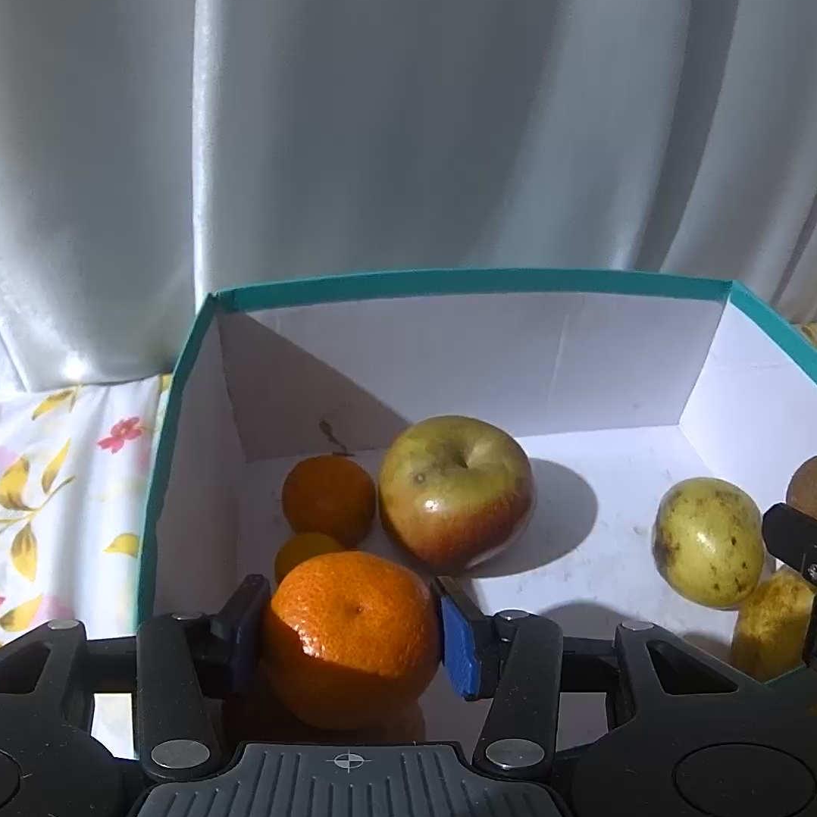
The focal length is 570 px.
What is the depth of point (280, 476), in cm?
29.9
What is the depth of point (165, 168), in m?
0.273
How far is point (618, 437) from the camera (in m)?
0.314
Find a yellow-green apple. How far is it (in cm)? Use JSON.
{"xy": [456, 480], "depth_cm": 22.3}
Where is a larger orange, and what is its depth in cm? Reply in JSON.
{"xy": [351, 641], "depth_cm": 11.5}
